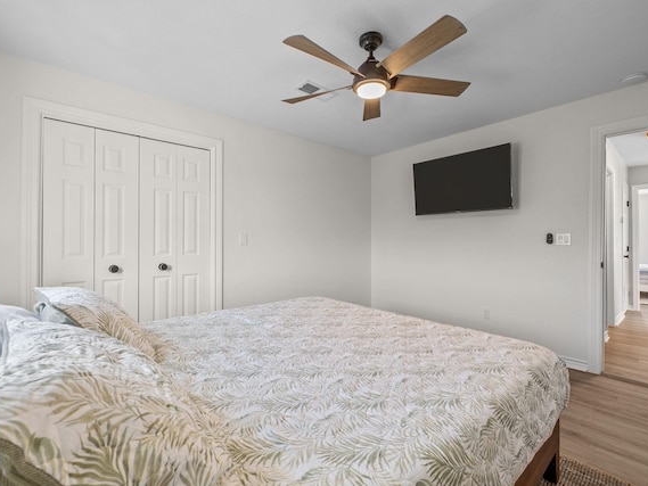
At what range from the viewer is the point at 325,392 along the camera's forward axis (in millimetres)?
1167

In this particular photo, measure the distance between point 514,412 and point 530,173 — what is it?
2.86 metres

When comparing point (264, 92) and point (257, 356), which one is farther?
point (264, 92)

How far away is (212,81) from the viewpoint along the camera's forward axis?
2615 millimetres

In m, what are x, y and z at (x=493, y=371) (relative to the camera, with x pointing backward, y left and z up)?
(-1.29, -0.69, -0.52)

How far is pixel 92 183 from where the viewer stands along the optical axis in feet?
8.64

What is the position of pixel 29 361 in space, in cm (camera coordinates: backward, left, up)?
(-67, 59, -24)

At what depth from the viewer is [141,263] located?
2852mm

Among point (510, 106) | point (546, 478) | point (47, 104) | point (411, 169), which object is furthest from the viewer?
point (411, 169)

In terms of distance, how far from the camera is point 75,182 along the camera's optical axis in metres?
2.56

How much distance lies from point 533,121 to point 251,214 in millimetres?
3034

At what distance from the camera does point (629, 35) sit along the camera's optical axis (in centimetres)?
194

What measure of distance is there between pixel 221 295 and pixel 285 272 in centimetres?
79

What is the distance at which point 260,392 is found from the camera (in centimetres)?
117

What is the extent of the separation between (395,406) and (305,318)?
1215 mm

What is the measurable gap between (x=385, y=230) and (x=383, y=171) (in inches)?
33.5

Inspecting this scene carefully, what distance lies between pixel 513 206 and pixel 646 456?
2.24 m

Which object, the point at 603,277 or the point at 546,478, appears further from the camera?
the point at 603,277

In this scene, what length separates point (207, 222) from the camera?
10.5ft

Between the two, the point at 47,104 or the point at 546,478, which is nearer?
the point at 546,478

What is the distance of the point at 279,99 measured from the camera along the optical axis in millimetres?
2925

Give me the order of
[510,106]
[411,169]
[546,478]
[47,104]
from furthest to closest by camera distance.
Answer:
1. [411,169]
2. [510,106]
3. [47,104]
4. [546,478]

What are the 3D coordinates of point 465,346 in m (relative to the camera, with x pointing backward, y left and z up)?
(-1.60, -0.71, -0.52)
